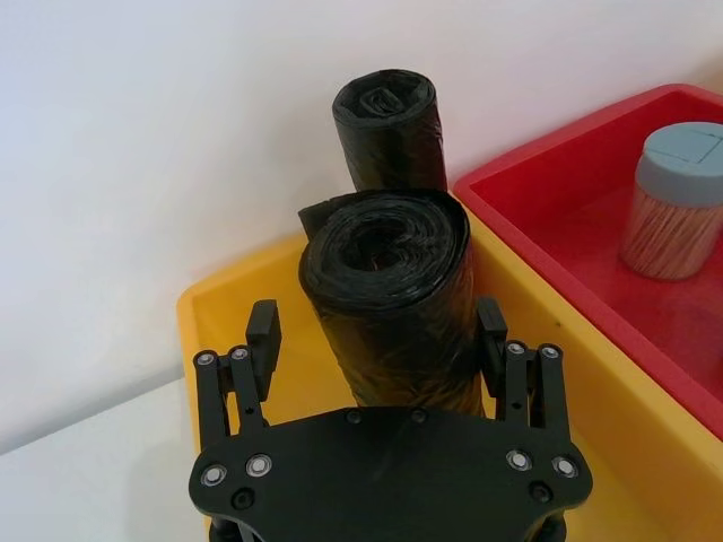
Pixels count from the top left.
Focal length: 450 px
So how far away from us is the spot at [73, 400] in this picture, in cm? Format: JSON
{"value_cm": 30.5}
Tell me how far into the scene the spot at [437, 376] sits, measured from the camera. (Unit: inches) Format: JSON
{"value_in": 5.7}
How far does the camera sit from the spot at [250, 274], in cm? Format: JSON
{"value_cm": 27.3}
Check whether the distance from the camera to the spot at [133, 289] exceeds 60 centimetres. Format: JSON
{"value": false}
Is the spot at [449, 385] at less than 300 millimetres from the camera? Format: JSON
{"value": true}
